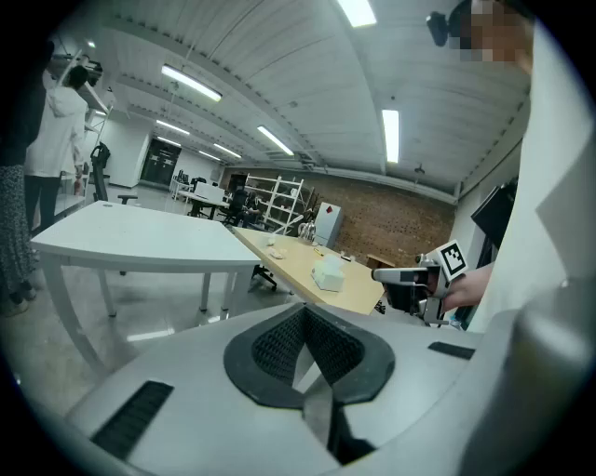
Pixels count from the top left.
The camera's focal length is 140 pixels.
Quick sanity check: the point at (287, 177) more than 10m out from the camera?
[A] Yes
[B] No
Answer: B
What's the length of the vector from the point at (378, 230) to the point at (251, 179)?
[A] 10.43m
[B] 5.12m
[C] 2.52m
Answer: B
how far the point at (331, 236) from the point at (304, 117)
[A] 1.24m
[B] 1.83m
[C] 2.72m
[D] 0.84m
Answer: C
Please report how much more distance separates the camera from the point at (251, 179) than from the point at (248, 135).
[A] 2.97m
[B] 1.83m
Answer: B
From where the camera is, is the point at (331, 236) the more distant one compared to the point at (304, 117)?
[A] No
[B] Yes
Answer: B
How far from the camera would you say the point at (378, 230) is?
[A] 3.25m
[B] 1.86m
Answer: A
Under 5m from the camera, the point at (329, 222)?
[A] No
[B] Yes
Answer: B
